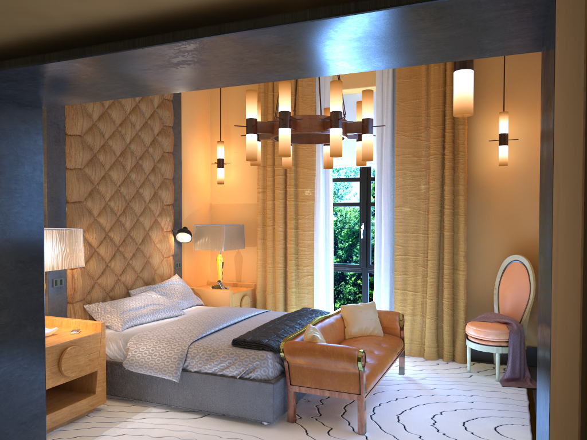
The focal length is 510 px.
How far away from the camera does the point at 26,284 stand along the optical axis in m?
2.68

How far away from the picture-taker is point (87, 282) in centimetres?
457

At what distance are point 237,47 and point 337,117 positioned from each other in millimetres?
1882

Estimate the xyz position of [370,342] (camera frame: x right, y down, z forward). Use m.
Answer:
(0.68, 0.99, 4.49)

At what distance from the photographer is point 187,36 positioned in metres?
1.70

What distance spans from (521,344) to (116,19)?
4.40 meters

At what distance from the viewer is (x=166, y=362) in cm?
388

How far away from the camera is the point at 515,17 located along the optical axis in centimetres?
150

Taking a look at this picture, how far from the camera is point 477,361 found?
535 cm

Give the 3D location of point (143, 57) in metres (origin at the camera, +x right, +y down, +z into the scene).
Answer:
(-0.56, -0.64, 1.88)

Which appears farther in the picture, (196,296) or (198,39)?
(196,296)

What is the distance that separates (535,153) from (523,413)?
2.61m

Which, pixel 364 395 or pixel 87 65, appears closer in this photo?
pixel 87 65

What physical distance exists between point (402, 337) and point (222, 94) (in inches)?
149

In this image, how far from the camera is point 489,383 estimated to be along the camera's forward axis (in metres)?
4.61

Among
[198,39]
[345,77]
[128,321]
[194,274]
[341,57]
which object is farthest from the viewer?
[194,274]

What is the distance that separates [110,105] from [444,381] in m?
4.07

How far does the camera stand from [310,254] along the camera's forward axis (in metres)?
5.95

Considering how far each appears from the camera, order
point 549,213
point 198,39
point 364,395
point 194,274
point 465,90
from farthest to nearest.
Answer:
point 194,274 → point 364,395 → point 465,90 → point 198,39 → point 549,213

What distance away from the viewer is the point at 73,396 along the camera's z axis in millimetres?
3828

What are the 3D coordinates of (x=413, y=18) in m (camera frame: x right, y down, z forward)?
(0.36, -0.63, 1.51)

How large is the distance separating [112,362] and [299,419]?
1.59m

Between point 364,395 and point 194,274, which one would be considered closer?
point 364,395
